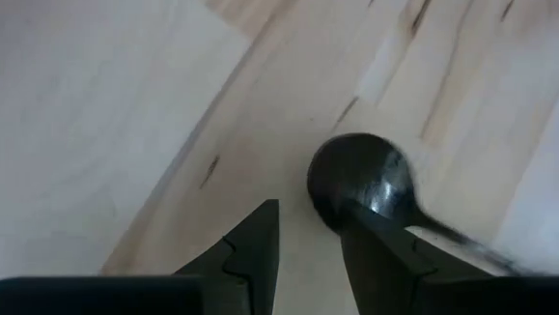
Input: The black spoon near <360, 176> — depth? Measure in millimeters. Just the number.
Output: 111
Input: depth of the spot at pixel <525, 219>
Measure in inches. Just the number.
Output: 5.4
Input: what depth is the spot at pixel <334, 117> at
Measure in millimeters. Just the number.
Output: 121
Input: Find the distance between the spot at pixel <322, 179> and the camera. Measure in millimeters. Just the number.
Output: 113
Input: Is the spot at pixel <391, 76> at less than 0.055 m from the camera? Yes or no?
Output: No
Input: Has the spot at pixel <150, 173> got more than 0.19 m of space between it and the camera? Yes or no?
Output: No
